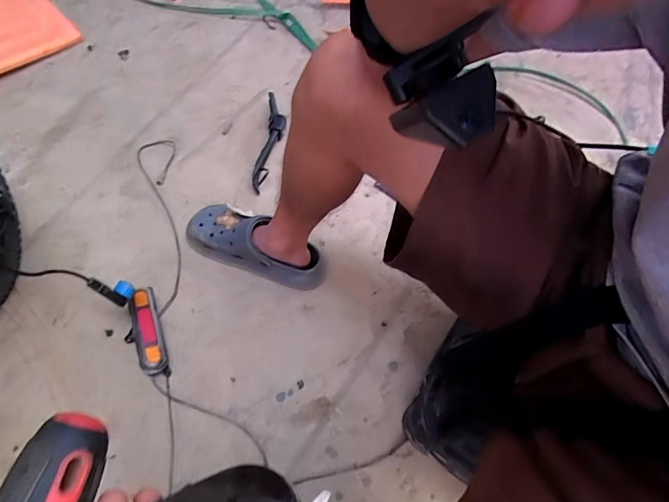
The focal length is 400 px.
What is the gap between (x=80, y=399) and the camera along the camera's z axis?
60.5 cm

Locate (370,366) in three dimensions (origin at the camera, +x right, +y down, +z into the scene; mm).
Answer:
(59, 201, 700)

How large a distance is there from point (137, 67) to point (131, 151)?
35.2cm

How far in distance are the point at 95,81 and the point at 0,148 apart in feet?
0.96

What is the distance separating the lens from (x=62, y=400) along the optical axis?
0.60 metres

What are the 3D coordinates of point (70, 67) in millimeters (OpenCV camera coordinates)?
(-699, -485, 983)

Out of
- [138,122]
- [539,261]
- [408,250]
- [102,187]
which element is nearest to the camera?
[539,261]

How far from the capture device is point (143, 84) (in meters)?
1.05

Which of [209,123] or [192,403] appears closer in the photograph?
[192,403]

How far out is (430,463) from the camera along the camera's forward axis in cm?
63.3

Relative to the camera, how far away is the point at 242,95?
1.04 meters

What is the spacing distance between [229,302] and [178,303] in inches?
3.69

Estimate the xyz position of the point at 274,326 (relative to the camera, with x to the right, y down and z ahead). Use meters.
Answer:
(-0.111, 0.135, 0.707)

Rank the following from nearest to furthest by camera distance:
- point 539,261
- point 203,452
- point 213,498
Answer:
1. point 213,498
2. point 539,261
3. point 203,452

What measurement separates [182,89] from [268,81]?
0.782ft

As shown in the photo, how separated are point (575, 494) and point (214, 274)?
24.33 inches

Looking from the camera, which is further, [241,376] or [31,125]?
[31,125]

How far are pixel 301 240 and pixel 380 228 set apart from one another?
23.8 cm

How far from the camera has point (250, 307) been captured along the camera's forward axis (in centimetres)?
72.2

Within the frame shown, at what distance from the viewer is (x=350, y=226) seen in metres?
0.84

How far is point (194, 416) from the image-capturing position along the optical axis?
62.2 cm

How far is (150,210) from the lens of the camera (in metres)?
0.80

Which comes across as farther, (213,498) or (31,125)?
(31,125)
